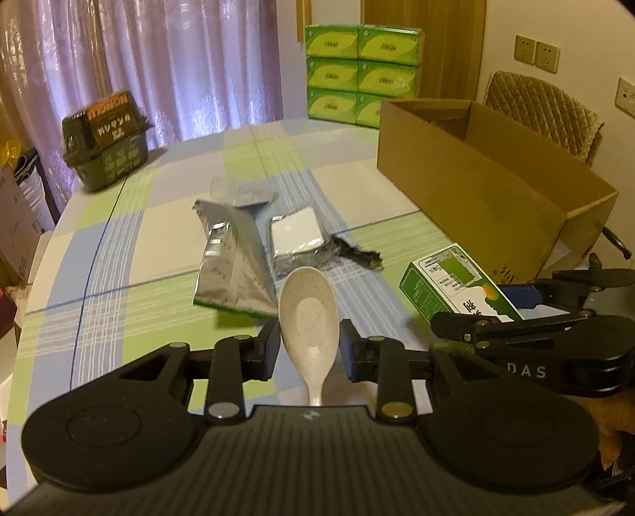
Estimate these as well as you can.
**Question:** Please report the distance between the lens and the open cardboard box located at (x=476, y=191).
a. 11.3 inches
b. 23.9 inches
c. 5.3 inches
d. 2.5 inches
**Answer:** a

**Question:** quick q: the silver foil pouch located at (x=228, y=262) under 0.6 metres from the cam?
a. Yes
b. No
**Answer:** a

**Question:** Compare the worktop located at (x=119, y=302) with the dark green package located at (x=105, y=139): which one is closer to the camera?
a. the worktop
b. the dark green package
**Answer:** a

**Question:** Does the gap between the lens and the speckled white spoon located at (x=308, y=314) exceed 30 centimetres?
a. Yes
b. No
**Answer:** b

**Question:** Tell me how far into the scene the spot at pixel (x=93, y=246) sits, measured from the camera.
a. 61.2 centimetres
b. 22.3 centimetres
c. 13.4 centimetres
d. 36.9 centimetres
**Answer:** d

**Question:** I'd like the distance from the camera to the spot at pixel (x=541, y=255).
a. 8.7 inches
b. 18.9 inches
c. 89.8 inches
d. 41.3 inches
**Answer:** a

